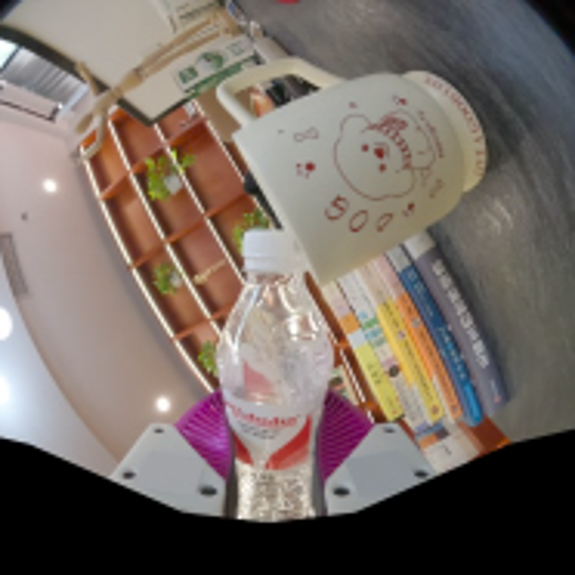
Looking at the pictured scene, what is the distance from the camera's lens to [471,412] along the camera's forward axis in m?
0.19

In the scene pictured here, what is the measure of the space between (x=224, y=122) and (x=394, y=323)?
92.4 centimetres

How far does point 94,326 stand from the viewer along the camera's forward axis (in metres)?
1.72

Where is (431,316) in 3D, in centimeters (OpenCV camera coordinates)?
(13.0, 2.7, 21.9)

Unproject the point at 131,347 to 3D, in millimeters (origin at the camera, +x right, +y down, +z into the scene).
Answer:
(-1331, 533, 2009)

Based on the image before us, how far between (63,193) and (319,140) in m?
2.87

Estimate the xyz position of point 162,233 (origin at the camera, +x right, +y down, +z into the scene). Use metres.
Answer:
(-1.107, -0.477, 2.188)

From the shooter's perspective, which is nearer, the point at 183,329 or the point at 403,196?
the point at 403,196

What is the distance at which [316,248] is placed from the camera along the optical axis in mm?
99

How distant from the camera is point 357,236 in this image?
0.10 m

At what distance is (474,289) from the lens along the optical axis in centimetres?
18.4

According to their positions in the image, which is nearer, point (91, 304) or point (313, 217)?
point (313, 217)

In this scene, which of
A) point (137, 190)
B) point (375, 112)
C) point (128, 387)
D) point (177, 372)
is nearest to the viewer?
point (375, 112)

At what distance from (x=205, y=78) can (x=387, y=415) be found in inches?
20.24

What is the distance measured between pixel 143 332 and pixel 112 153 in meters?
1.91

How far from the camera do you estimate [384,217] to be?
0.10 metres

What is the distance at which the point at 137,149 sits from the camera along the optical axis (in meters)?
2.12

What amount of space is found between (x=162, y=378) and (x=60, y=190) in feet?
6.85

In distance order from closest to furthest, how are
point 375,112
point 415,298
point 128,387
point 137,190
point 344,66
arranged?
1. point 375,112
2. point 344,66
3. point 415,298
4. point 128,387
5. point 137,190

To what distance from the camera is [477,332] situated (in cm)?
18.5

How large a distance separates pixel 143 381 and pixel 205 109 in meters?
2.06

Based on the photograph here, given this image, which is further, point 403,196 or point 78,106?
point 78,106

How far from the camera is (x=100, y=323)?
179.3 cm
